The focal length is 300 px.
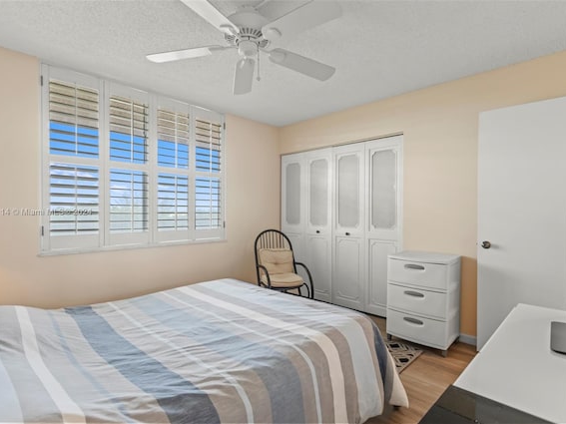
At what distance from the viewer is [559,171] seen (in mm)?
2327

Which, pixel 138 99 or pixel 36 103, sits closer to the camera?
pixel 36 103

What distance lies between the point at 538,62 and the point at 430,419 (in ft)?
9.80

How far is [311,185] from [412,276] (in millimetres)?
1902

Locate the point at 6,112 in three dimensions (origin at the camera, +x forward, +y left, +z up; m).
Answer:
(2.35, 2.15, 0.77)

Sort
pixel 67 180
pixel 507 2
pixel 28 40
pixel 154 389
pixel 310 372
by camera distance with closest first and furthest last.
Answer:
pixel 154 389 < pixel 310 372 < pixel 507 2 < pixel 28 40 < pixel 67 180

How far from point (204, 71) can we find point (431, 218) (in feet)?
8.59

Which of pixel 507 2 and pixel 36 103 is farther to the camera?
pixel 36 103

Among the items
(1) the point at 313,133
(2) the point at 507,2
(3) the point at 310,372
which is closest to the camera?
(3) the point at 310,372

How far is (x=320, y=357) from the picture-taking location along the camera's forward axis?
1.54m

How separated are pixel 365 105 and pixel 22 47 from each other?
127 inches

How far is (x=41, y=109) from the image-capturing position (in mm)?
2515

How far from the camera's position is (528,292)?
245 centimetres

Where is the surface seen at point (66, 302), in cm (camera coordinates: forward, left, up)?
(262, 188, -79)

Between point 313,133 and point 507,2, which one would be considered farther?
point 313,133

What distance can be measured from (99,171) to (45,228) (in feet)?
2.14

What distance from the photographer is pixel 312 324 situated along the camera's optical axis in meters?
1.80

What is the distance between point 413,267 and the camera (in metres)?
2.82

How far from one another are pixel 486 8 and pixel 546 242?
179 centimetres

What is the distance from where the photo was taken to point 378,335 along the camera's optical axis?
1924mm

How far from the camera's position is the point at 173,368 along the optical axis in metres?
1.38

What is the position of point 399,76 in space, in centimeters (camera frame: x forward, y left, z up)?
(281, -109, 126)

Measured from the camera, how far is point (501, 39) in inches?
86.0
